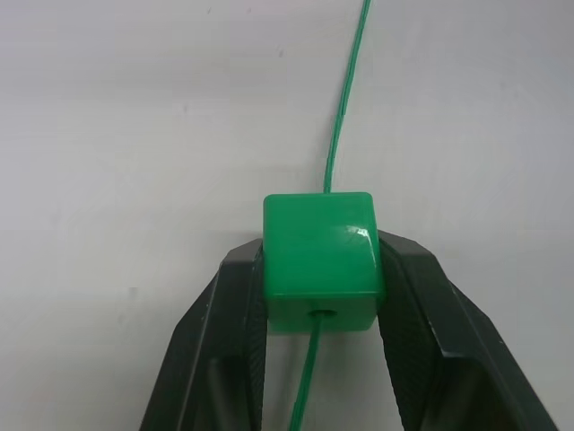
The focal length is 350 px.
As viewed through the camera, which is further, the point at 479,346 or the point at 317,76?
the point at 317,76

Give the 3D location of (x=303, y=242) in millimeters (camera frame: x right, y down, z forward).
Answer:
(4, 7, 82)

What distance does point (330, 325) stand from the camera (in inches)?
3.69

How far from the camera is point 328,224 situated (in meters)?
0.084

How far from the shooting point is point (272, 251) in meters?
0.083

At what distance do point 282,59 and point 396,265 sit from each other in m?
0.103

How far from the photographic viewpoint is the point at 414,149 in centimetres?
12.2

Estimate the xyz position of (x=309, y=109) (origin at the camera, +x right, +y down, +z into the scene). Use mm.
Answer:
(8, -39, 131)

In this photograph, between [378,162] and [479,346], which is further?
[378,162]

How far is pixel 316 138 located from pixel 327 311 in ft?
0.209

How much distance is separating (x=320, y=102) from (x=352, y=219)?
64mm

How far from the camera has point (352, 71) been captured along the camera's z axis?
0.443 ft

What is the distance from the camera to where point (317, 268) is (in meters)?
0.080

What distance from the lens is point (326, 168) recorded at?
121 millimetres

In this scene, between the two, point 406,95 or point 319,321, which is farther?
point 406,95

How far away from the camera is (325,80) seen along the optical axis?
0.136m

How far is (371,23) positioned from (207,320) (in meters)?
0.136

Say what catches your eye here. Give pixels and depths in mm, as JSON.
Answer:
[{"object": "dark green block", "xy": [318, 263], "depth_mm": 80}]
